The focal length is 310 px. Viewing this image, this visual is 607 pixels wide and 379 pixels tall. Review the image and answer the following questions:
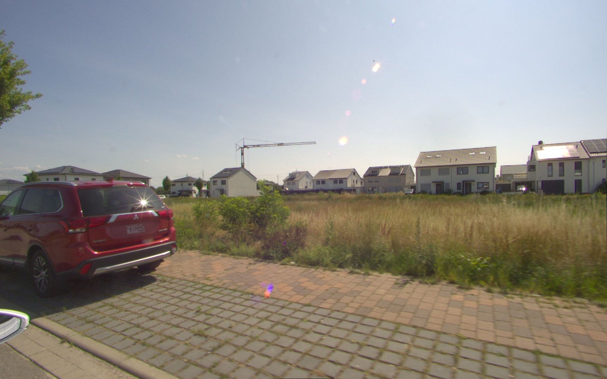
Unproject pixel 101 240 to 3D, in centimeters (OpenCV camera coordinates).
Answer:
(-283, 61, 435)

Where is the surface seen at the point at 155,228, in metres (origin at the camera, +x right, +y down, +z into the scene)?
(-2.39, 0.52, 5.01)

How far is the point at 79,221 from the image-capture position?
421cm

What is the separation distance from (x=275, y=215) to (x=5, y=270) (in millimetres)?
5622

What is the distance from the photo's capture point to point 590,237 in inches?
197

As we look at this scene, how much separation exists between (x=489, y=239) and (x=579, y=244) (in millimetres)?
1181

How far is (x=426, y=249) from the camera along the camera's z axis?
227 inches

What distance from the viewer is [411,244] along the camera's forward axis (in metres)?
6.05

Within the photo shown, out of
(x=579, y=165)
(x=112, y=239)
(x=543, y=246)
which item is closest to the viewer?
(x=112, y=239)

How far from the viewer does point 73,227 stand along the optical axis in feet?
13.8

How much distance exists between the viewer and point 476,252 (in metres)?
5.48

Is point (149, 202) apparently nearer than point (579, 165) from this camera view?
Yes

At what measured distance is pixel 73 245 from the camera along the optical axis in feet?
13.6

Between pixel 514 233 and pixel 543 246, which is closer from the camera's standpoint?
pixel 543 246

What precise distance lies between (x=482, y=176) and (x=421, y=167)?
36.1ft

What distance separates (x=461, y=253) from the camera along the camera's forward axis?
5183 mm

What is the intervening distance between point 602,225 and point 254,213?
7.07 m

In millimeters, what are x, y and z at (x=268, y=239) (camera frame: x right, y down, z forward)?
(-809, 973, 7156)

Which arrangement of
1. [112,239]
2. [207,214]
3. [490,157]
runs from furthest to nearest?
[490,157] > [207,214] > [112,239]

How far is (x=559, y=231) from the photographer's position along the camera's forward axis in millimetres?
4865

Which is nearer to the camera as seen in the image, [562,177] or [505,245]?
[505,245]

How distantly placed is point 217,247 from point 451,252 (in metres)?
5.06

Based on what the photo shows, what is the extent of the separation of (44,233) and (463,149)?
7156 cm
